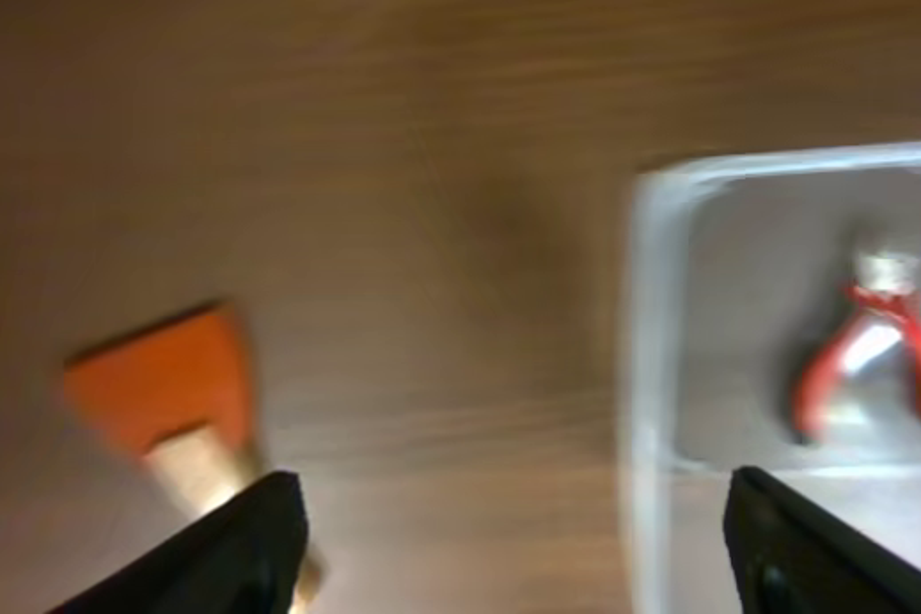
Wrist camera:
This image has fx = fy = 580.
Question: Could you estimate how far the wooden handle at pixel (204, 472) is from the fingertips of the gripper? Use a full sentence.
Answer: The separation between the fingertips and the wooden handle at pixel (204, 472) measures 0.26 m.

